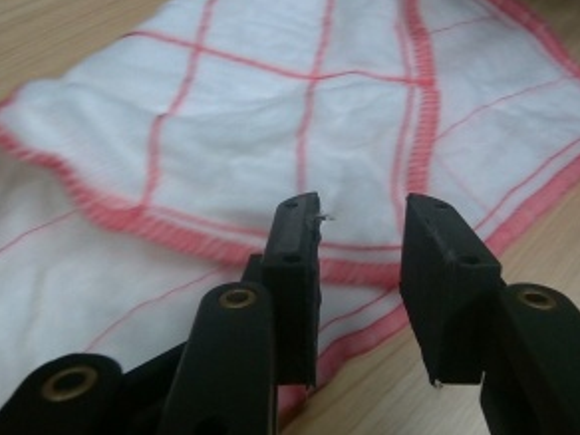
- the point at (18, 217) observed depth: 15.3 cm.
- the cloth at (298, 128) depth estimate: 16.9 cm.
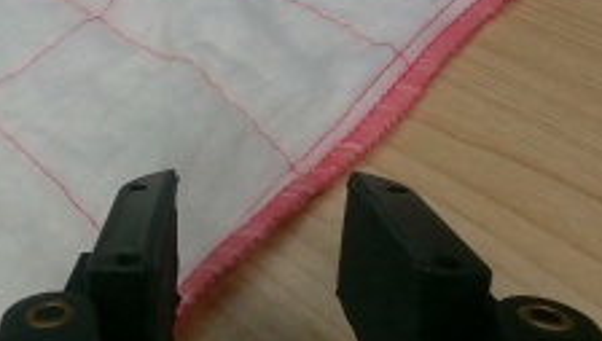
- the point at (305, 221) observed depth: 13.8 cm.
- the point at (124, 331) depth estimate: 6.9 cm.
